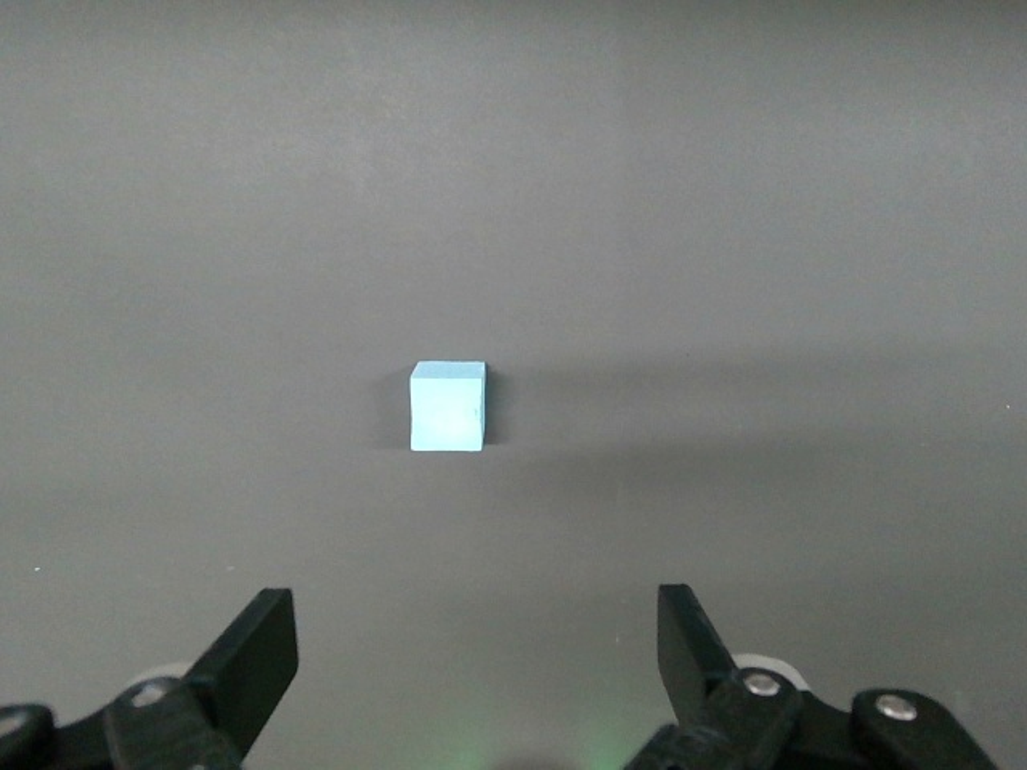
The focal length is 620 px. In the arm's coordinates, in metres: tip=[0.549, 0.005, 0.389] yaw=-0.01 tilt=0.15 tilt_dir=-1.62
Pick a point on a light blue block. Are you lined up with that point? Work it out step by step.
Light blue block: pixel (446, 389)
Where the gripper would land: (509, 357)
Gap right in the picture ≈ -0.049 m
Gap up in the picture ≈ -0.014 m
Picture right, in the arm's axes = (cos(yaw), sin(yaw)) = (cos(-0.01), sin(-0.01)) = (1.000, -0.010)
Picture up, in the arm's axes = (-sin(yaw), cos(yaw)) = (0.010, 1.000)
Move = gap right · picture right + gap up · picture up = -0.049 · (1.000, -0.010) + (-0.014) · (0.010, 1.000) = (-0.049, -0.014) m
New position = tip + move = (0.549, 0.005) + (-0.049, -0.014) = (0.500, -0.009) m
Distance to move = √((-0.049)² + (-0.014)²) = 0.051 m
Lined up (within 0.02 m)? 0.051 ≥ 0.02, so no
